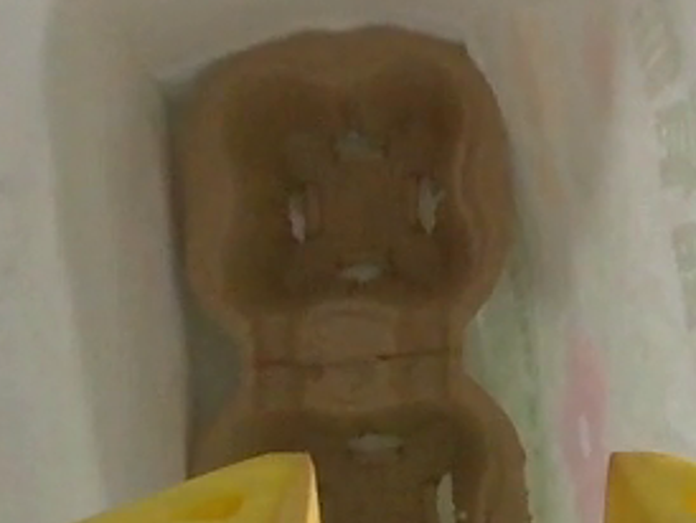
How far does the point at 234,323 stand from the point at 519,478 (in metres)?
0.100

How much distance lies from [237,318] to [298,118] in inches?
2.93

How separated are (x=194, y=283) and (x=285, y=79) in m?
0.073

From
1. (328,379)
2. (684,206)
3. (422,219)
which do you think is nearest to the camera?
(684,206)

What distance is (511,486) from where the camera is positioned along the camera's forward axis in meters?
0.305

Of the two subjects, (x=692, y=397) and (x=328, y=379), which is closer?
(x=692, y=397)

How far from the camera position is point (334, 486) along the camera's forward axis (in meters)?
0.351

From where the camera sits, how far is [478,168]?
322 mm

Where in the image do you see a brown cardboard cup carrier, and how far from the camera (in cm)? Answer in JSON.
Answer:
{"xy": [339, 280], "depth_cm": 35.4}

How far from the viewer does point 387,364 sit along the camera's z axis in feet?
1.046

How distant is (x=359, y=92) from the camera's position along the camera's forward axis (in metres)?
0.341

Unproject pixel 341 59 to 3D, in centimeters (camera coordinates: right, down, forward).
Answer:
(-0.2, -6.8, 33.2)

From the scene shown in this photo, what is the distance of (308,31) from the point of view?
0.327 meters

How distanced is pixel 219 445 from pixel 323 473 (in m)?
0.043

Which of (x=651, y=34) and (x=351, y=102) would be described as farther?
(x=351, y=102)

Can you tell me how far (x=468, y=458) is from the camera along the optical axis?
32.3 cm

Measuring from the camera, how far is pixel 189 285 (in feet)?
1.170

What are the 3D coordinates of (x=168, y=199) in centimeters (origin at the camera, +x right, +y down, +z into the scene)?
(-5.9, -2.1, 34.0)
